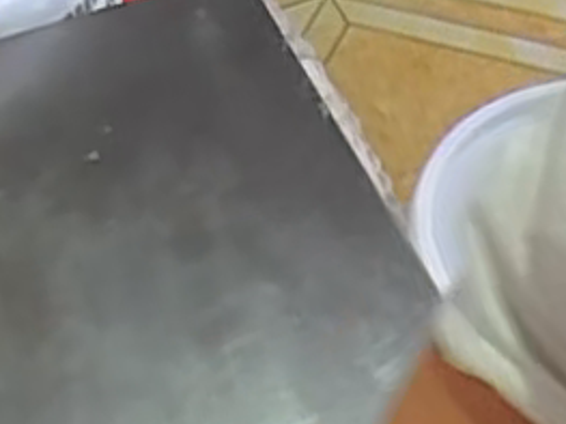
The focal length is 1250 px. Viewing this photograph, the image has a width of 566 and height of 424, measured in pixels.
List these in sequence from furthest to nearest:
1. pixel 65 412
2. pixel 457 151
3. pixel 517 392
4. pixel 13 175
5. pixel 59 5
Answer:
pixel 457 151 > pixel 59 5 > pixel 13 175 > pixel 65 412 > pixel 517 392

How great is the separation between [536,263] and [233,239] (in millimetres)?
311

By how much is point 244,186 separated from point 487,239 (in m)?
0.31

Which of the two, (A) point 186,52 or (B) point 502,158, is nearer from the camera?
(B) point 502,158

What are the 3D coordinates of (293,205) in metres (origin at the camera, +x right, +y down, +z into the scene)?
(0.006, -0.003, 0.667)

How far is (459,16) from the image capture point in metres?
1.90

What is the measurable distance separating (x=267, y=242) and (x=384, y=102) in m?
1.14

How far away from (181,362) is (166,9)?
0.859 ft

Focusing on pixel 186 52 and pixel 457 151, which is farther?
pixel 457 151

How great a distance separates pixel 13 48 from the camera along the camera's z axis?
77.8 centimetres

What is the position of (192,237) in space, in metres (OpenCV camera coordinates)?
(-0.048, 0.014, 0.659)

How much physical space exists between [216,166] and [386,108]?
1.09 meters

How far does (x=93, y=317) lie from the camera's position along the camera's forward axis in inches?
24.95

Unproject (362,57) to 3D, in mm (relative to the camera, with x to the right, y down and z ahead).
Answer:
(116, -227, 1835)

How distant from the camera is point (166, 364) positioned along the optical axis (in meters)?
0.61

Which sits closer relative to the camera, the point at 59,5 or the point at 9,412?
the point at 9,412

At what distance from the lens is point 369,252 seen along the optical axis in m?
0.64

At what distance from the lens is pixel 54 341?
0.62 meters

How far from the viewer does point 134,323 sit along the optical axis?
2.068 ft

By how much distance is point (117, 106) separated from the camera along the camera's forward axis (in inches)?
28.77

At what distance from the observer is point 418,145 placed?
169.5 cm

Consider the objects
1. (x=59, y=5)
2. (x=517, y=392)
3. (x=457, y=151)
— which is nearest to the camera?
(x=517, y=392)

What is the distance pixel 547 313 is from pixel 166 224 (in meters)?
0.34
